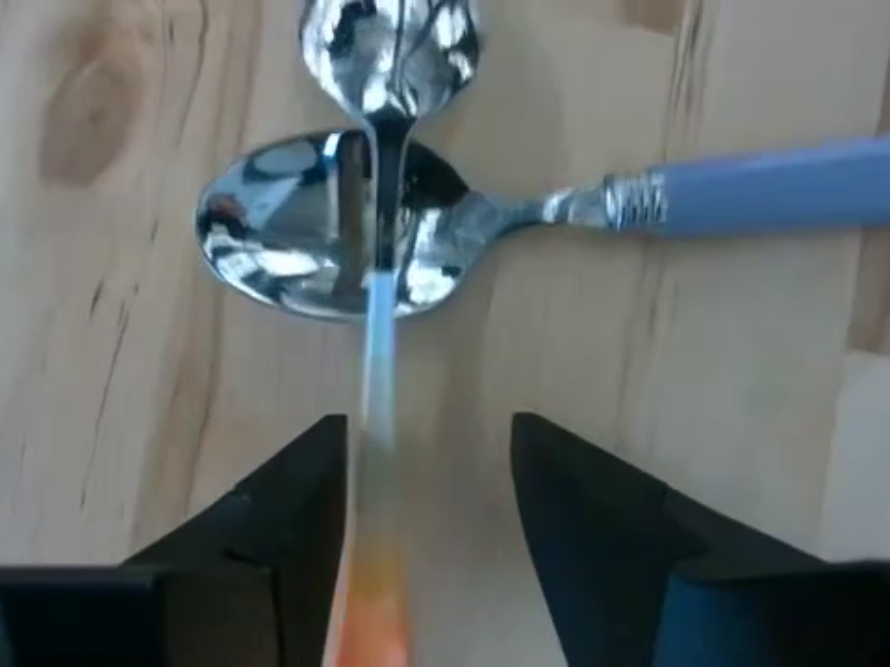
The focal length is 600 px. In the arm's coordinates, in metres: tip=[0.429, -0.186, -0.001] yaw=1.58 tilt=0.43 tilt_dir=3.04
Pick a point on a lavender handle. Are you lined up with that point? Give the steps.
Lavender handle: at (881, 182)
Spot straight below the gripper: (434, 442)
Error right in the image ≈ 0.083 m
Error up in the image ≈ 0.047 m
Image right, in the arm's axes = (cos(yaw), sin(yaw)) = (cos(1.58), sin(1.58)) = (-0.009, 1.000)
Image up, in the arm's axes = (-sin(yaw), cos(yaw)) = (-1.000, -0.009)
Move = error right * image right + error up * image up = 0.083 * (-0.009, 1.000) + 0.047 * (-1.000, -0.009) = (-0.048, 0.083) m
New position = tip + move = (0.429, -0.186) + (-0.048, 0.083) = (0.381, -0.103) m
Distance to move = sqrt((-0.048)^2 + 0.083^2) = 0.096 m
Lined up (within 0.02 m)? 0.096 >= 0.02, so no
